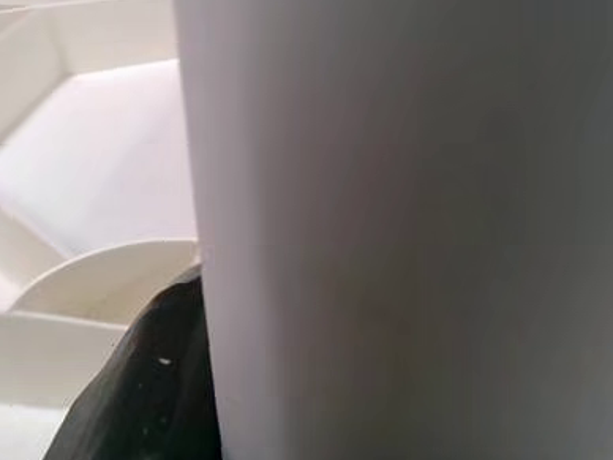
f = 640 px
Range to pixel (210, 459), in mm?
The depth is 60mm.
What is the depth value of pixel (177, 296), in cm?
Roughly 7.0cm from the viewpoint.
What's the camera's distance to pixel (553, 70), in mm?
I'd estimate 43mm.
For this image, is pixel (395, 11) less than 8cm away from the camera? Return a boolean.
true
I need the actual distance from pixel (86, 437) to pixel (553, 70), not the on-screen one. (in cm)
5.0cm
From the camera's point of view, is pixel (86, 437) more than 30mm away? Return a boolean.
true
